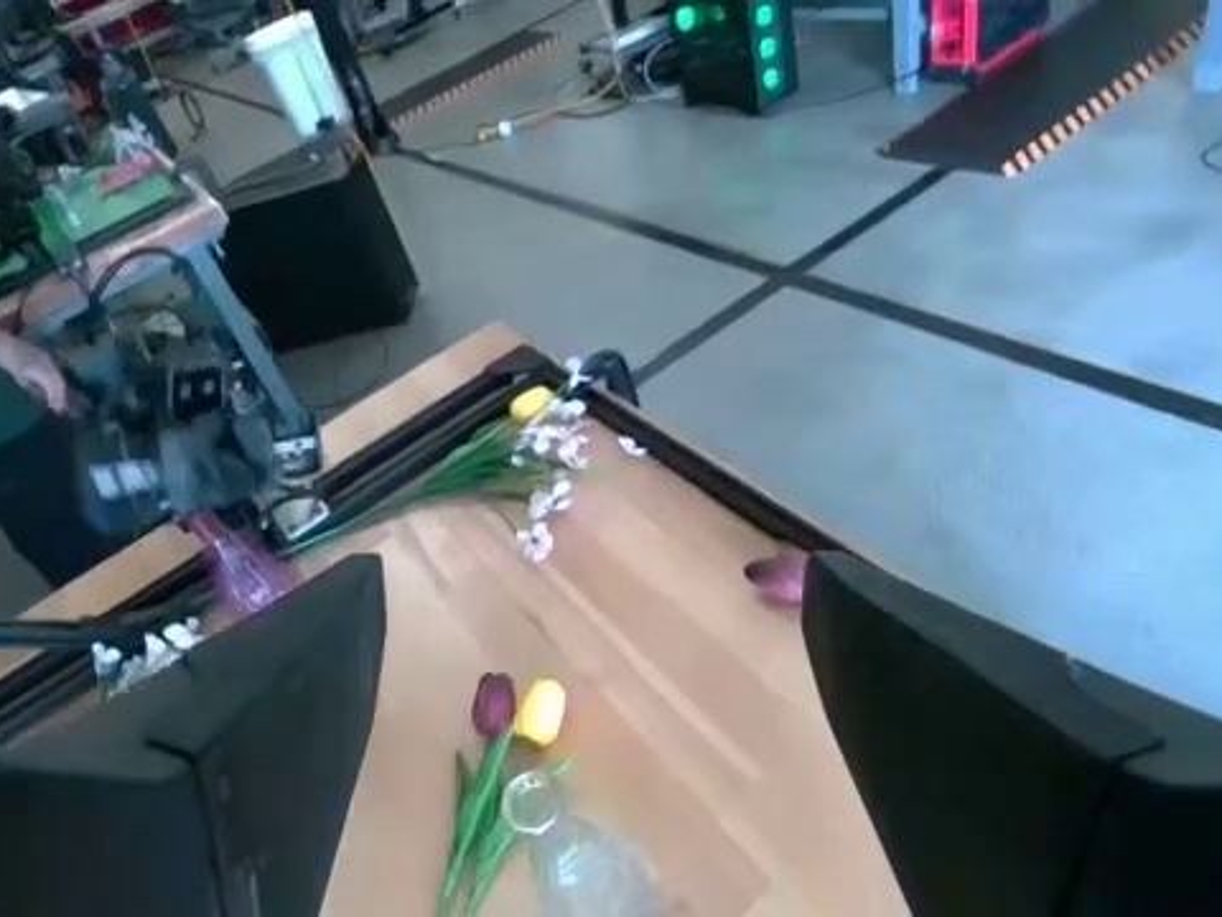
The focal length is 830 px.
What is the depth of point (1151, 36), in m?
2.776
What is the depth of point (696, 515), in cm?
72.5
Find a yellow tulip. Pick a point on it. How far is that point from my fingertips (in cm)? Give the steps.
Where the fingertips would meet: at (593, 591), depth ≈ 10.9 cm
Yellow tulip: at (543, 709), depth ≈ 59.6 cm
Forward = object depth - fingertip depth = 59.6 - 10.9 = 48.7 cm
Right of the fingertips ≈ 1.1 cm
Down from the fingertips ≈ 16.8 cm
Distance = sqrt(forward^2 + right^2 + down^2) = sqrt(48.7^2 + 1.1^2 + 16.8^2) = 51.5 cm
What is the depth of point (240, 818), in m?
0.060
